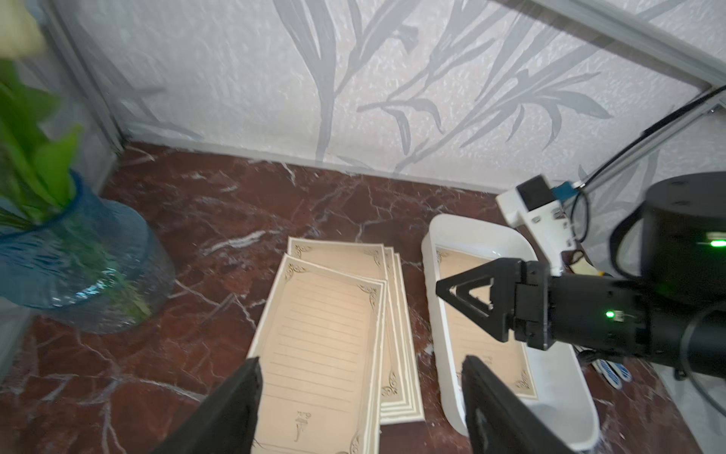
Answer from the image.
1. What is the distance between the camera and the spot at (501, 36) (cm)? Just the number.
44.3
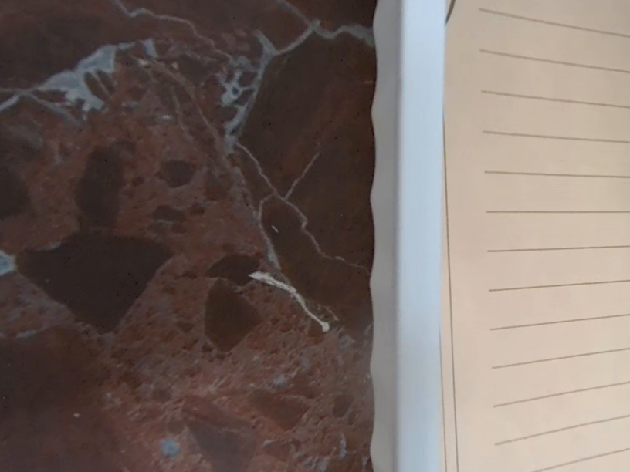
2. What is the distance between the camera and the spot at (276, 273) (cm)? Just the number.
15.5
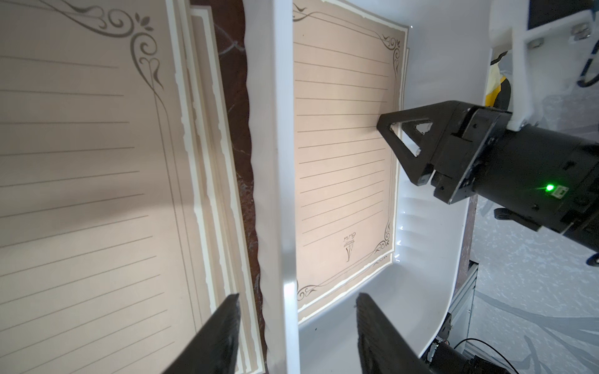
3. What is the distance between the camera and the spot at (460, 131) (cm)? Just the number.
16.1
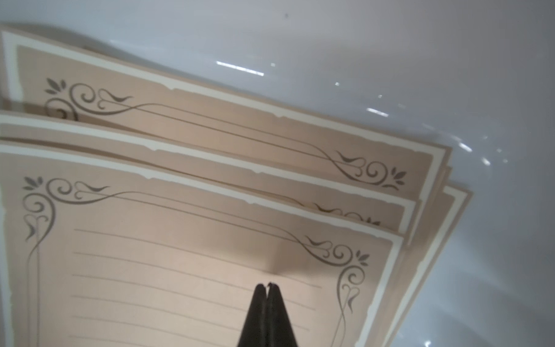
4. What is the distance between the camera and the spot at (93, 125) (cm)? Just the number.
8.7
